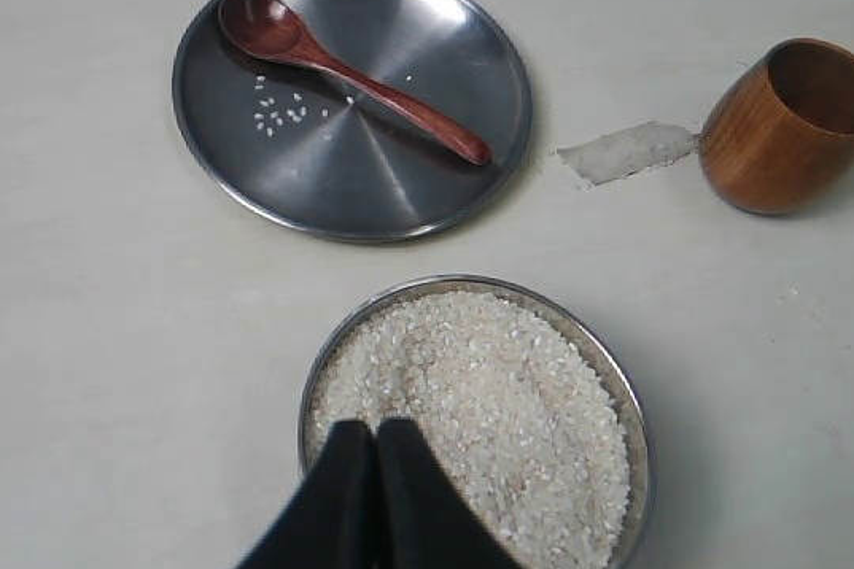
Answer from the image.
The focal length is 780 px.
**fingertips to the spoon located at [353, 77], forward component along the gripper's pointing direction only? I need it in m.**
Approx. 0.350 m.

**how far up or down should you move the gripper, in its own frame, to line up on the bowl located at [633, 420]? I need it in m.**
Down by 0.096 m.

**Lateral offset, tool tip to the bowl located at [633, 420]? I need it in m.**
Right by 0.106 m.

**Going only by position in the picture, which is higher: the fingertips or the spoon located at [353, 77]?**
The spoon located at [353, 77].

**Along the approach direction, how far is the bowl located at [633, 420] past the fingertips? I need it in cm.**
Approx. 17.5 cm.

